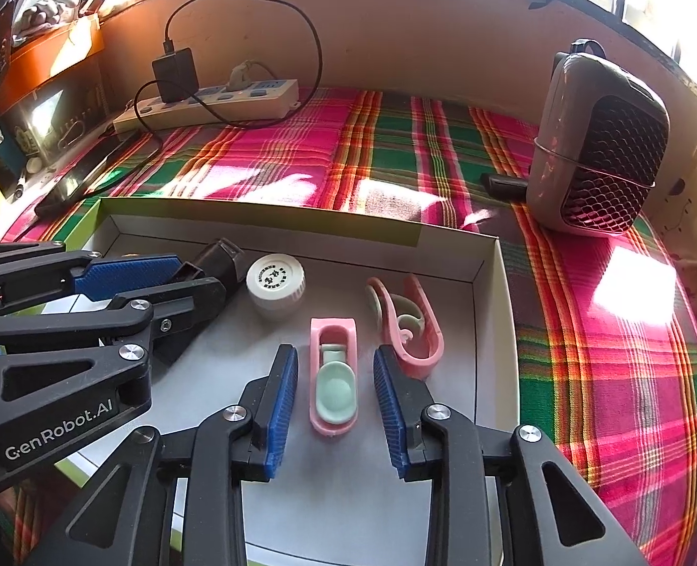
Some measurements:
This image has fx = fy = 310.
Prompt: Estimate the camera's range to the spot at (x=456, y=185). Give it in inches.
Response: Somewhere near 8.7in.

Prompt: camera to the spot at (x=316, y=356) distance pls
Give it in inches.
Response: 4.4in.

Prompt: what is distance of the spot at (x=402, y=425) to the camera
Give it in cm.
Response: Depth: 7.6cm.

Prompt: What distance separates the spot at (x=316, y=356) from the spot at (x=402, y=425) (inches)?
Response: ~1.8in

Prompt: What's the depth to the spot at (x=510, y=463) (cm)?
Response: Somewhere near 6.4cm.

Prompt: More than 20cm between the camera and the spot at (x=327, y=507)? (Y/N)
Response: N

